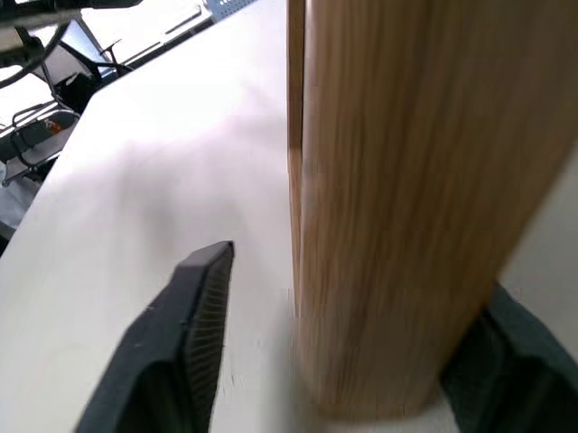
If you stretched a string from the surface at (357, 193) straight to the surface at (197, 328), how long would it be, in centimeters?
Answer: 3.8 cm
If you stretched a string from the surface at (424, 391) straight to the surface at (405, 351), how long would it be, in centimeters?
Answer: 1.5 cm
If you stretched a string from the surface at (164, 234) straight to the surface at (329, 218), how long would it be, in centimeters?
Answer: 14.9 cm
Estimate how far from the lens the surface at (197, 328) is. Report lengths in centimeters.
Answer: 6.6 cm
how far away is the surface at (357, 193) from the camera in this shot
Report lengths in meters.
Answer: 0.056 m
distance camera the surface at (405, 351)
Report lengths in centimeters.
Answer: 6.8 cm
